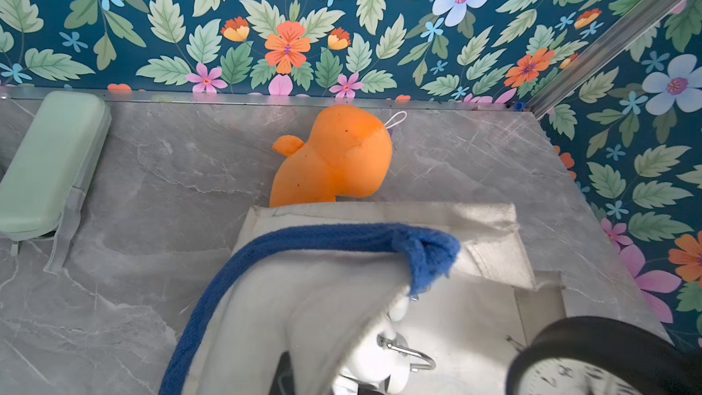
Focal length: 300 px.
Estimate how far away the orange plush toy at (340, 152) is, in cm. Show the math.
Physical size ≈ 13.9 cm
Edge pixels: (287, 157), (391, 148)
Size in the image = √((391 - 287)² + (157 - 148)²) = 104 px
Distance from the camera = focal length · physical size / size in the image = 300 · 13.9 / 104 = 40.1 cm
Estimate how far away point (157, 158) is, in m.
0.413
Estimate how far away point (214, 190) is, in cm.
41.0
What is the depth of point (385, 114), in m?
0.554
